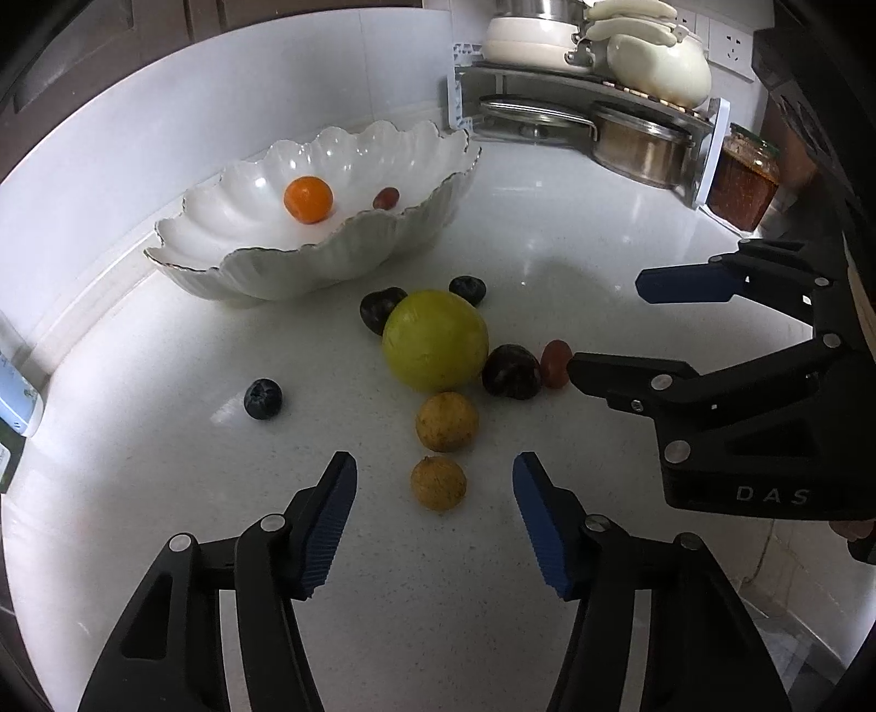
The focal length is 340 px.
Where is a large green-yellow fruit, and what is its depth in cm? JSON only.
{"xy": [436, 344], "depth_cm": 13.9}
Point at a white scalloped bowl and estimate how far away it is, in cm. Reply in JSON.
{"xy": [235, 243], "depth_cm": 26.6}
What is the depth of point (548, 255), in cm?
23.6
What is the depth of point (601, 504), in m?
0.13
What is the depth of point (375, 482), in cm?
14.4
